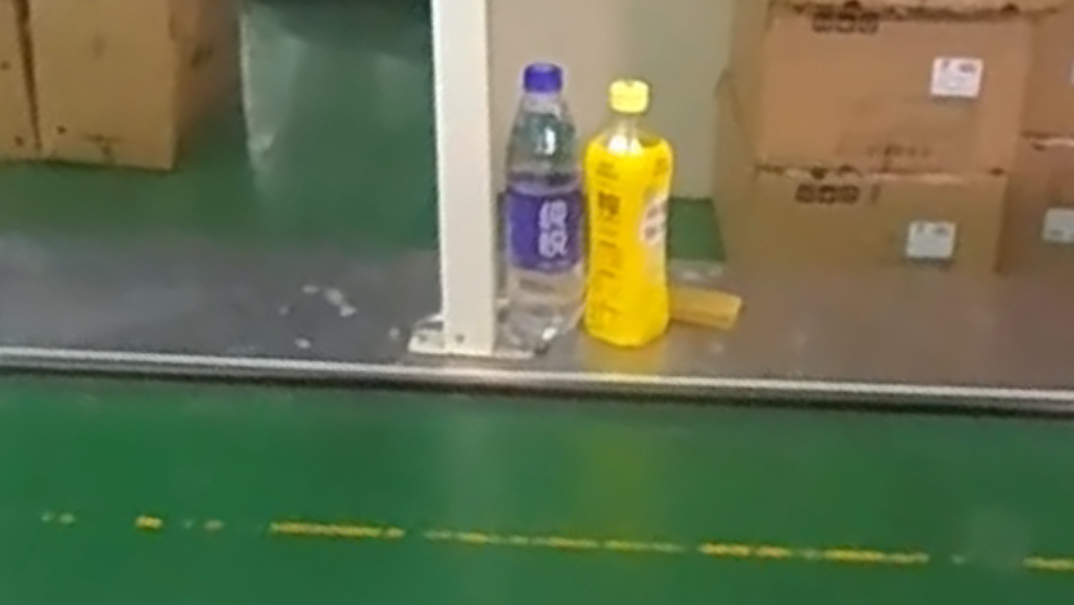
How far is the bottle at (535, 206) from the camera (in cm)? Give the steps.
Edges: (541, 62), (541, 352)
Actual size ≈ 24.1 cm
Size in pixels = 352 − 62 = 290 px
Focal length ≈ 1460 px
Depth = focal length × actual size ÷ size in pixels = 1460 × 24.1 ÷ 290 = 121.3 cm
